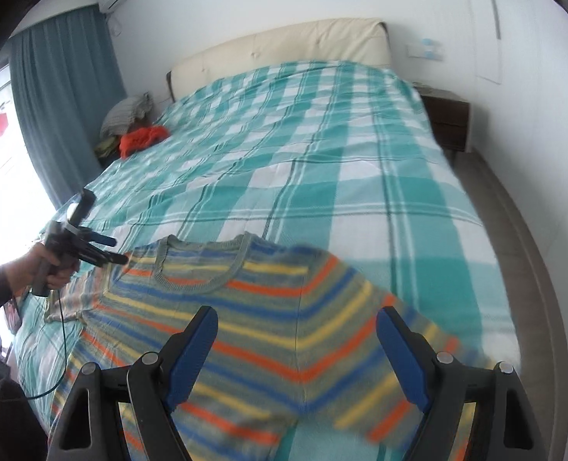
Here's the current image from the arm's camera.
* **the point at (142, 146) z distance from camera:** 1.189 metres
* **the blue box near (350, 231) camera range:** blue box not found
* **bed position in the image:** (331, 142)
